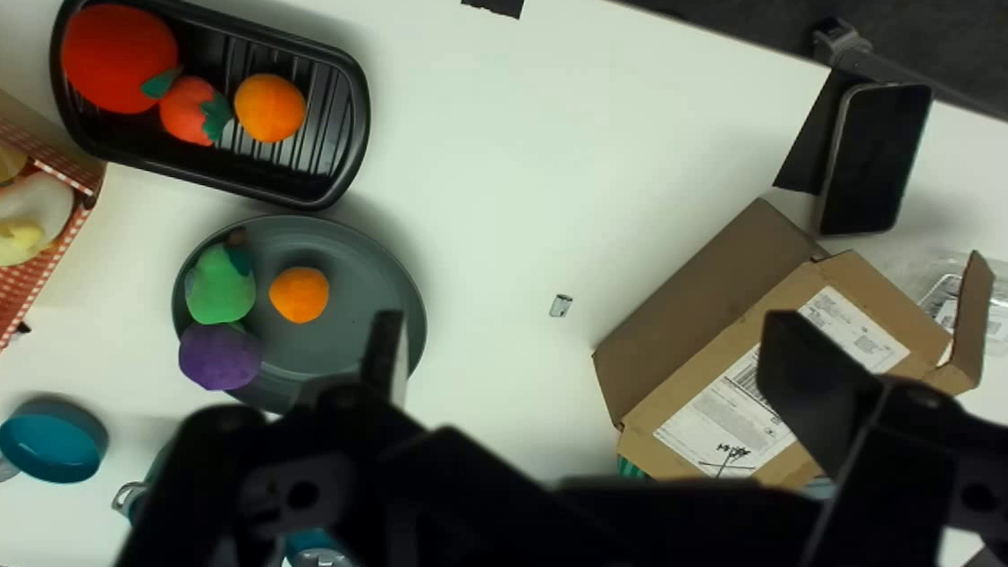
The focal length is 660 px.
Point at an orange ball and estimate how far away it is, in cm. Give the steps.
Pixel: (271, 106)
Endpoints: (234, 108), (306, 108)
Size in the image = 306 - 234 = 72 px
Actual size ~ 5.8 cm
Distance from the camera = focal length * actual size / size in the image = 660 * 5.8 / 72 = 53.2 cm
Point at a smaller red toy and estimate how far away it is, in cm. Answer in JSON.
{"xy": [188, 109], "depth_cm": 53.5}
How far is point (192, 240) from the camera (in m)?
0.649
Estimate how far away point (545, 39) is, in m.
0.559
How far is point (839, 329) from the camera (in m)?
0.548
